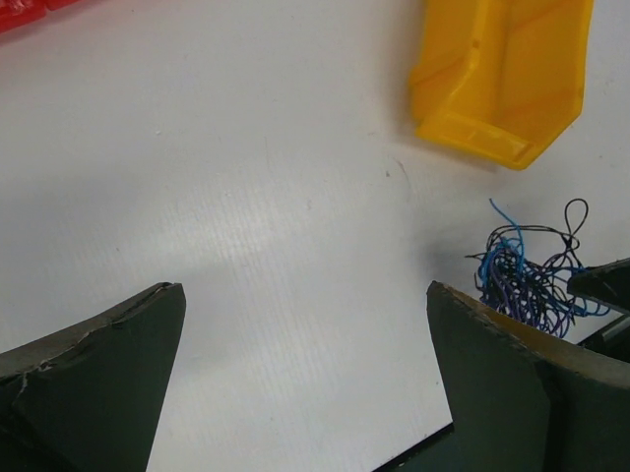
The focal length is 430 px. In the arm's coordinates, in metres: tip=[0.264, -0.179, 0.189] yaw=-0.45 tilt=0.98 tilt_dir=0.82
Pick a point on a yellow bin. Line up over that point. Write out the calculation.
Yellow bin: pixel (497, 74)
Going straight down, the gripper lands at: (211, 275)
Gap right in the image ≈ 0.268 m
Gap up in the image ≈ 0.188 m
Image right, in the arm's axes = (cos(yaw), sin(yaw)) = (cos(-0.45), sin(-0.45)) = (0.900, -0.435)
Image up, in the arm's axes = (-sin(yaw), cos(yaw)) = (0.435, 0.900)
Move = gap right · image right + gap up · image up = 0.268 · (0.900, -0.435) + 0.188 · (0.435, 0.900) = (0.323, 0.053) m
New position = tip + move = (0.264, -0.179) + (0.323, 0.053) = (0.587, -0.126) m
Distance to move = √(0.323² + 0.053²) = 0.327 m
Lined up before the move (within 0.02 m)? 0.327 ≥ 0.02, so no
